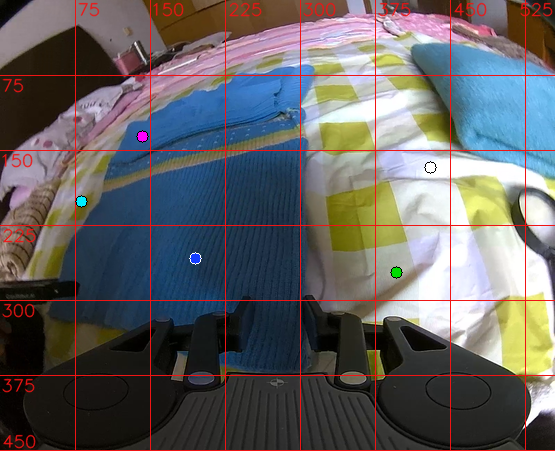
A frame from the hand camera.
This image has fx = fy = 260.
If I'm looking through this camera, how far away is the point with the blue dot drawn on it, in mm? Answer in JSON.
{"value_mm": 196}

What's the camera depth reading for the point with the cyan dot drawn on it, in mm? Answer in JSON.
{"value_mm": 364}

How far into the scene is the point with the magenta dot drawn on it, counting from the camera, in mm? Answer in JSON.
{"value_mm": 363}

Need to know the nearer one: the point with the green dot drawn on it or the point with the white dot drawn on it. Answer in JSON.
{"value": "point with the green dot drawn on it"}

